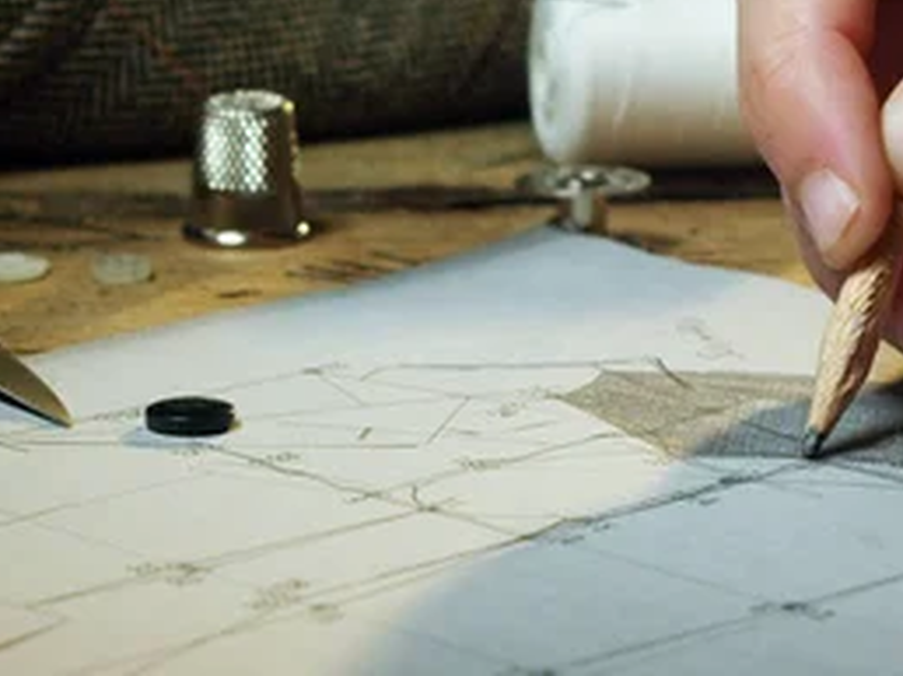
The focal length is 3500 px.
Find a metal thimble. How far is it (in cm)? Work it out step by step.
Pixel: (246, 173)
Endpoints: (243, 243), (250, 89)
Size in pixels = sqrt((250 - 243)^2 + (243 - 89)^2) = 154 px
Actual size ≈ 2.4 cm
Depth = focal length * actual size / size in pixels = 3500 * 2.4 / 154 = 54.5 cm
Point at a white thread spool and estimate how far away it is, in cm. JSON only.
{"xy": [638, 64], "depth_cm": 58.2}
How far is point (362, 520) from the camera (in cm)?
42.4
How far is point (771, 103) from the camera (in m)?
0.45
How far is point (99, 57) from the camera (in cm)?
61.3
